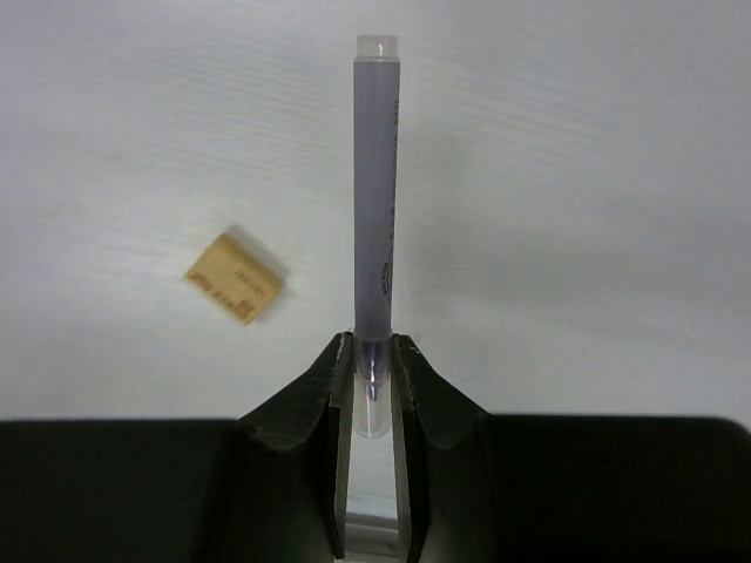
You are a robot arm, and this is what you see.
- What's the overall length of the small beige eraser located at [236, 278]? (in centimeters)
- Around 3.2 centimeters.
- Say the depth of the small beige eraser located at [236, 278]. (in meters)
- Around 0.179 meters.
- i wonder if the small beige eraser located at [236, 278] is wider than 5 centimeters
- No.
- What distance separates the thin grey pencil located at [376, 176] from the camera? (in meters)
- Around 0.122 meters.
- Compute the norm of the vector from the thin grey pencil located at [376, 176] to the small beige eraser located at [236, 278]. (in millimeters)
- Around 82 millimeters.
